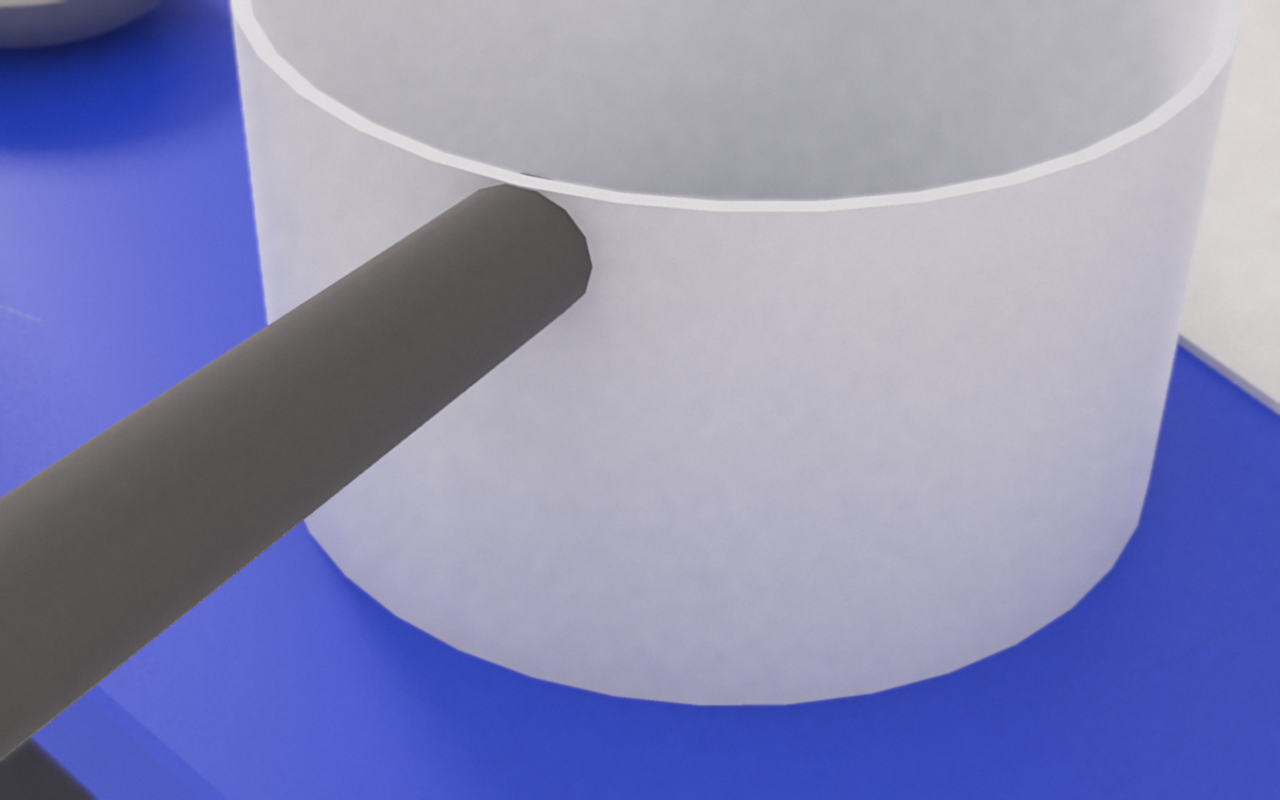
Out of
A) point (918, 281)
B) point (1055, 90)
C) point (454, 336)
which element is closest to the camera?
point (454, 336)

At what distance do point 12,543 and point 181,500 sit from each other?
0.023m

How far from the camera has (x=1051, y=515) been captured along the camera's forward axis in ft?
1.324

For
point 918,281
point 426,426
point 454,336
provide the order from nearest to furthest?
1. point 454,336
2. point 918,281
3. point 426,426

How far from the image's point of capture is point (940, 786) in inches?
15.26

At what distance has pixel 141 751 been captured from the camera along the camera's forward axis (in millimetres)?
396

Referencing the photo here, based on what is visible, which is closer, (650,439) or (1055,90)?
(650,439)

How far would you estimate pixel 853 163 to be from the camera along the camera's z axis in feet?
1.714

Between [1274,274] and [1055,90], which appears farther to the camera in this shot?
[1274,274]

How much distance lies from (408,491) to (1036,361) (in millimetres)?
104

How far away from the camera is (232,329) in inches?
19.42

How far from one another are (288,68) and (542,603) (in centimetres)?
9.4

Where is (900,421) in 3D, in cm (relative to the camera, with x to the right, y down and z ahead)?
(4.0, 0.3, 37.3)

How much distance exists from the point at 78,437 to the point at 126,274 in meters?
0.058

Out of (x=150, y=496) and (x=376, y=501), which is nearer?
(x=150, y=496)

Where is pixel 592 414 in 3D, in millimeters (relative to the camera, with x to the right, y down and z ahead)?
(-7, 2, 371)

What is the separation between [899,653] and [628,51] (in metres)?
0.165

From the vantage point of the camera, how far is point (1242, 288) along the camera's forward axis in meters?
0.508

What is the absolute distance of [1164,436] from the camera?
46.8cm

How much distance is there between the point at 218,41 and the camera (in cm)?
59.9

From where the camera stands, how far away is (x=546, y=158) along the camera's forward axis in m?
0.520

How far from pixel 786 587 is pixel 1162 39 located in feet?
0.431

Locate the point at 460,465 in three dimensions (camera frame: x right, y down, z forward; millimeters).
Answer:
(-28, 10, 389)
